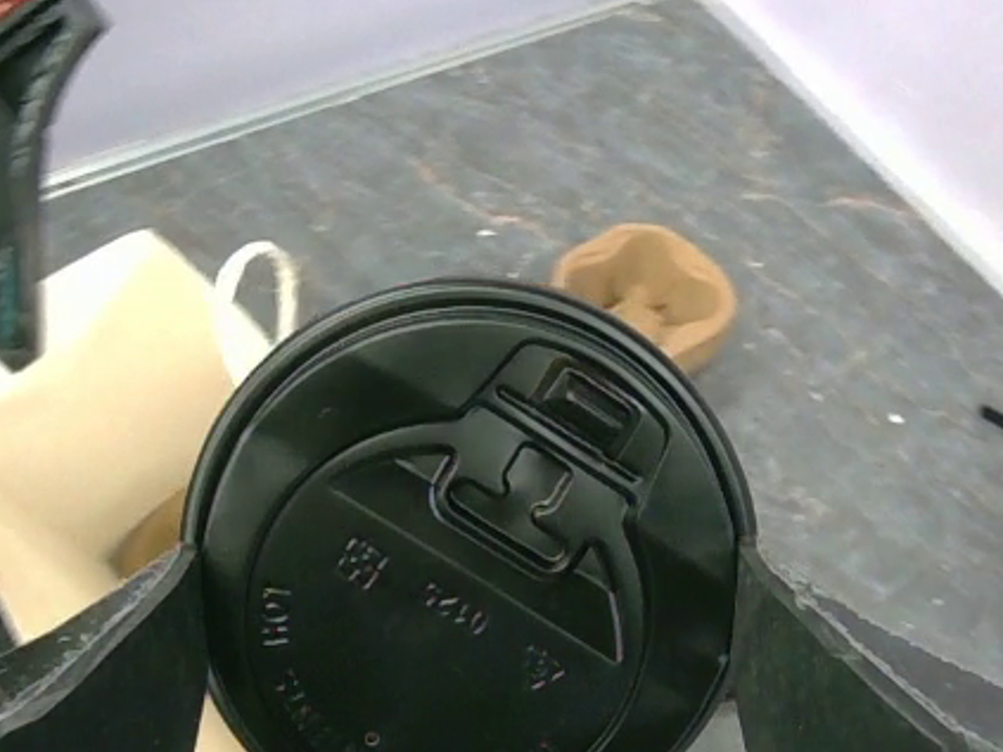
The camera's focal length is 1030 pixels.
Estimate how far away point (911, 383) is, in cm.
72.5
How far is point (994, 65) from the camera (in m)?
0.738
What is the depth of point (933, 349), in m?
0.741
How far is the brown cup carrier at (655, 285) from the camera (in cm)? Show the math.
Actual size ≈ 10.7 cm
Endpoints: (588, 242), (726, 331)
Size in the image = sqrt((726 - 588)^2 + (331 - 242)^2) = 164 px
Depth = focal length * actual size / size in the image = 1030 * 10.7 / 164 = 67.2 cm
